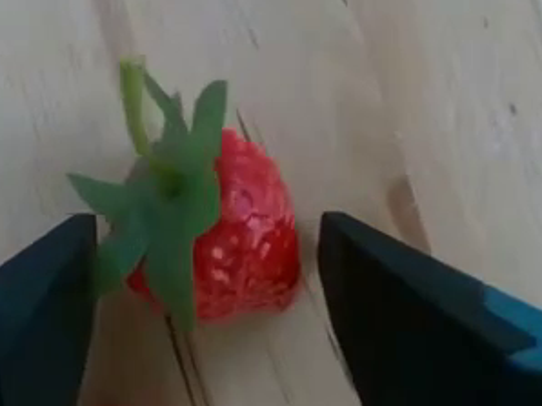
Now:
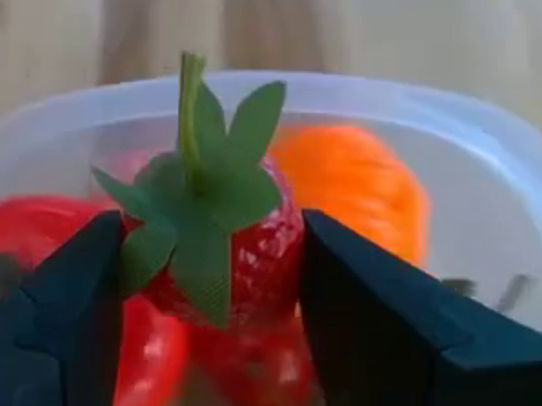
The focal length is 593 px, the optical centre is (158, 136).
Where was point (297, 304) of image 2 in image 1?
on the gripper
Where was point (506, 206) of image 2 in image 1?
out of view
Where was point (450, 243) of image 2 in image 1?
out of view
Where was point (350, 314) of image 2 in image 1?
on the gripper
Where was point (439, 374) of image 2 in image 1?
on the gripper
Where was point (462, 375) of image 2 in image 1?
on the gripper
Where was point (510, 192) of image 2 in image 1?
out of view
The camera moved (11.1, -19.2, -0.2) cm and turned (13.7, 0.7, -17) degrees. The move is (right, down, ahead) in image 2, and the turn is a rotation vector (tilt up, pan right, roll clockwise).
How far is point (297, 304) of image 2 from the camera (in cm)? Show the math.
Match in image 1: it moves with the camera, so can't triangulate
Depth by eye ≈ 9.8 cm
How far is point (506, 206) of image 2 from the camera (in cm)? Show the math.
Match in image 1: out of view, so can't triangulate
Depth by eye ≈ 18.5 cm
